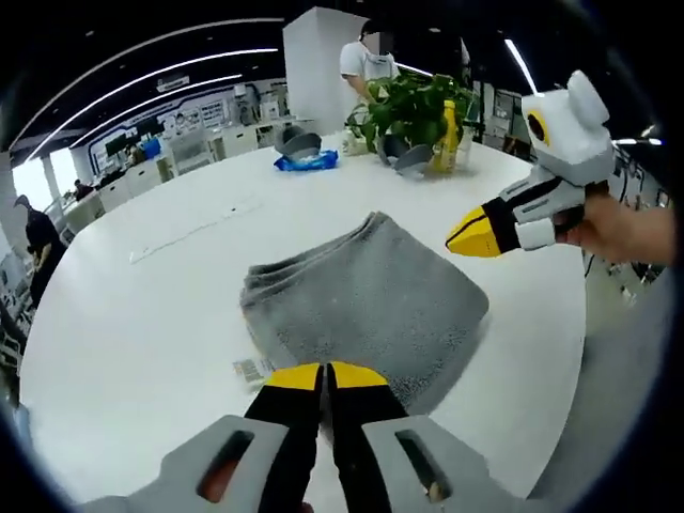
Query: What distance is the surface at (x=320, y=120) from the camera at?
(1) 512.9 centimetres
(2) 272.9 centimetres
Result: 2
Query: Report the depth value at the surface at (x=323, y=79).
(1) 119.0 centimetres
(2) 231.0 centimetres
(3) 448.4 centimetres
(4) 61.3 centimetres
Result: 2
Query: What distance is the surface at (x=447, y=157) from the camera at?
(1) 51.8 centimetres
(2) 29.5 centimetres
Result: 1
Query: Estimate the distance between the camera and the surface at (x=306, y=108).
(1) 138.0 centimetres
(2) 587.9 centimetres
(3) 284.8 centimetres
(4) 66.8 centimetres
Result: 3
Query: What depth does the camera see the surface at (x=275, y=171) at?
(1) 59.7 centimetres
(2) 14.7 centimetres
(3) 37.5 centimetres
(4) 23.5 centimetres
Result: 1
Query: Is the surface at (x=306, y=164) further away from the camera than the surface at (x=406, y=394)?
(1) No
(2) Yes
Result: 2
